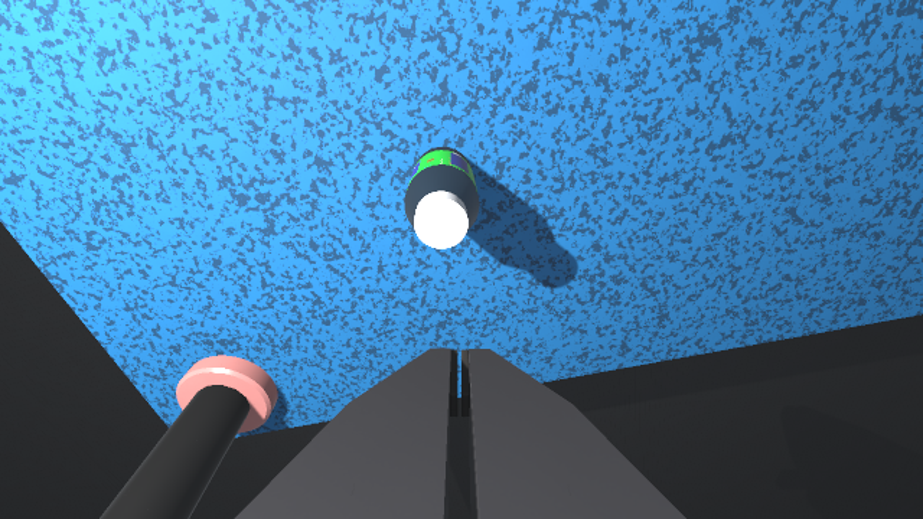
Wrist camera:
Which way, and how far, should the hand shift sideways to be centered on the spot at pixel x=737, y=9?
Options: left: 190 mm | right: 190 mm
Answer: right: 190 mm
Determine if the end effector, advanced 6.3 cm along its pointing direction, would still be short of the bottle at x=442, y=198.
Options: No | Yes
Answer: Yes
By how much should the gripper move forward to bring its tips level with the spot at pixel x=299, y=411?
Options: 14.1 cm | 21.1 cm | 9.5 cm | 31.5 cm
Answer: 21.1 cm
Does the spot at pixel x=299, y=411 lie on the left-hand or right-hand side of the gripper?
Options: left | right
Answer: left
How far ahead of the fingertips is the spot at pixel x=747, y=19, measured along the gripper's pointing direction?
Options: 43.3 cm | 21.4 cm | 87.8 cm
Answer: 21.4 cm
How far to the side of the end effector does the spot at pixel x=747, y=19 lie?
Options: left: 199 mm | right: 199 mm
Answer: right: 199 mm
